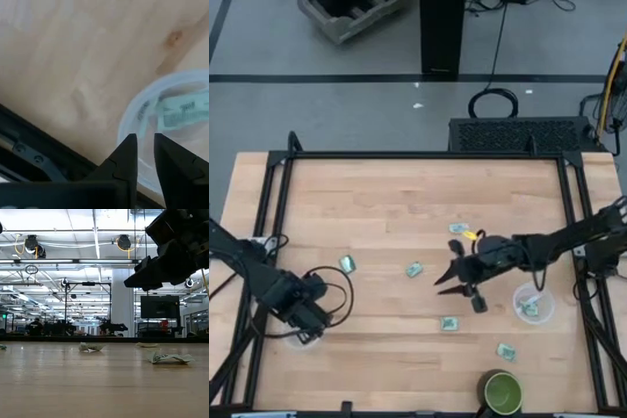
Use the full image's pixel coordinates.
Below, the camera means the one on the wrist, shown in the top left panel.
### the packet at (x=188, y=108) less than 20 cm from the end effector fingertips
Yes

